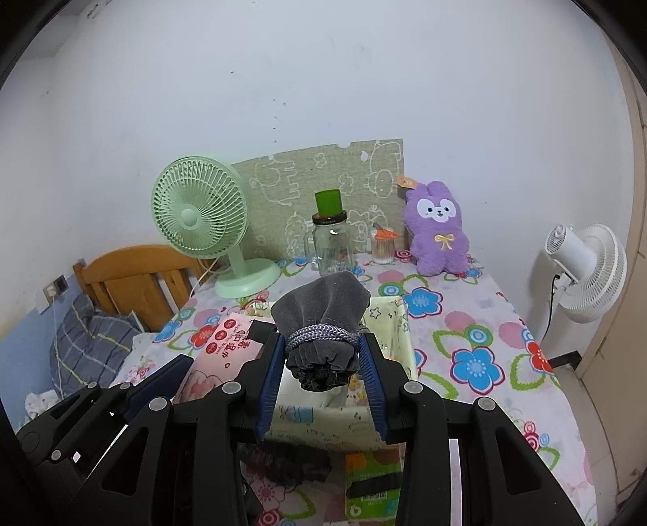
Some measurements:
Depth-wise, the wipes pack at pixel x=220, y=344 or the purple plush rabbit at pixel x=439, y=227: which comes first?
The wipes pack
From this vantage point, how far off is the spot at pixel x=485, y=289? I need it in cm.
41.1 cm
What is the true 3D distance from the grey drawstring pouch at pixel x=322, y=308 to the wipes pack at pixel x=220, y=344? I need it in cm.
6.8 cm
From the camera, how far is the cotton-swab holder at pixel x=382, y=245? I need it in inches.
21.4 in
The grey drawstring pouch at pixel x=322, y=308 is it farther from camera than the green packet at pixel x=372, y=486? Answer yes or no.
No
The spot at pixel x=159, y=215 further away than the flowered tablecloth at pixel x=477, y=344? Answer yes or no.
Yes
